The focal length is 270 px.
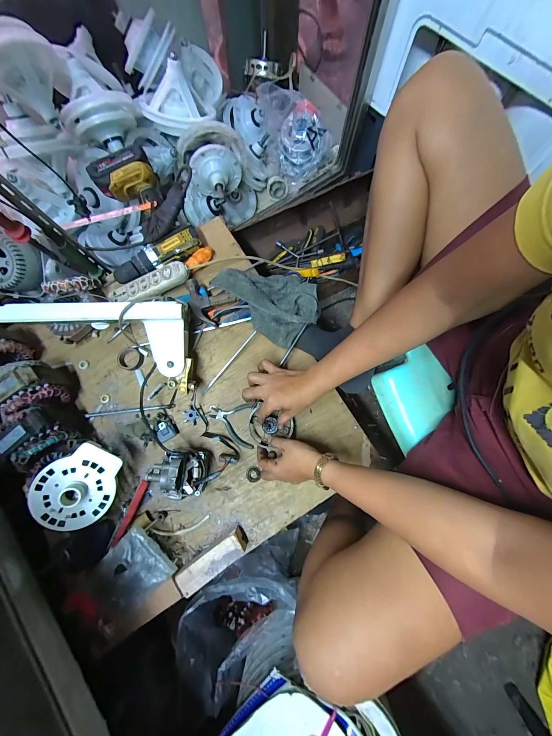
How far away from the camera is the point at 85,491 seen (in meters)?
0.438

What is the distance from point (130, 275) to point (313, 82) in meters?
0.737

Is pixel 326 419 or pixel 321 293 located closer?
pixel 326 419

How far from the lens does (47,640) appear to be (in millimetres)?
413

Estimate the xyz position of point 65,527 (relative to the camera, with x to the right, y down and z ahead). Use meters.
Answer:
(-0.333, 0.252, 0.430)

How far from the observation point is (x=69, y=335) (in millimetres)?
532

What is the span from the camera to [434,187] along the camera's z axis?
36.5 cm

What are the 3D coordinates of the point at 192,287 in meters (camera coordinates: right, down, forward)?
(-0.170, -0.164, 0.552)

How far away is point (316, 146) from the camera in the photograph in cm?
75.0

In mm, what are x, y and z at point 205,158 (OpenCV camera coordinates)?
(-158, -467, 605)

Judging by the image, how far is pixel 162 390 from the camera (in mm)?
553

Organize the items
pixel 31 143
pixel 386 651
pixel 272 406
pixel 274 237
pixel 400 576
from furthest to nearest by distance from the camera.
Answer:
1. pixel 274 237
2. pixel 31 143
3. pixel 272 406
4. pixel 400 576
5. pixel 386 651

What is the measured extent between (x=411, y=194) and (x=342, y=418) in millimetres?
385

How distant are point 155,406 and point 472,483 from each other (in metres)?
0.536

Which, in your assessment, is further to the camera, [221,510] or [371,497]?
[221,510]

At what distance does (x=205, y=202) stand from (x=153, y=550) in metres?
0.752

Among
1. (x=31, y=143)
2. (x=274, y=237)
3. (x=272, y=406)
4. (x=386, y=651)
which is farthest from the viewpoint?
(x=274, y=237)

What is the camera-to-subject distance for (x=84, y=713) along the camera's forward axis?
0.390m

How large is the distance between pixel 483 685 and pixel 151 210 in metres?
1.401

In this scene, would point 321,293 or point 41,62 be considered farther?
point 321,293

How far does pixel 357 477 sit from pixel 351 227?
794 mm

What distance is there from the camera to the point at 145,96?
0.618 metres

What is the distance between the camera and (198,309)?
544 millimetres
